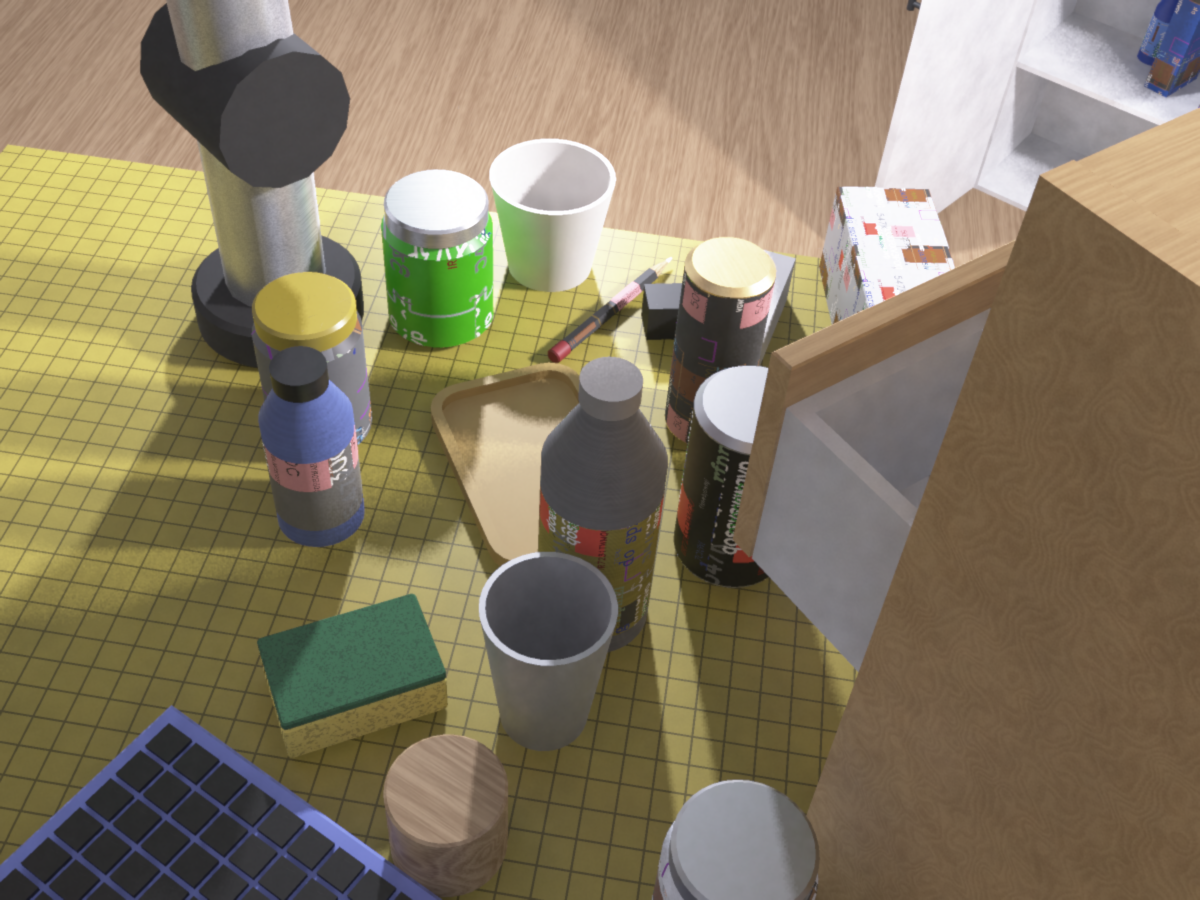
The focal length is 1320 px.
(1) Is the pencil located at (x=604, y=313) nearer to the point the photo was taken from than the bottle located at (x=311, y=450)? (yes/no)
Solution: no
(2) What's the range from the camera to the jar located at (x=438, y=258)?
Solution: approx. 82.4 cm
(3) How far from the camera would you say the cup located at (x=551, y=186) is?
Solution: approx. 94.3 cm
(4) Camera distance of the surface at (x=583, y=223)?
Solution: approx. 88.3 cm
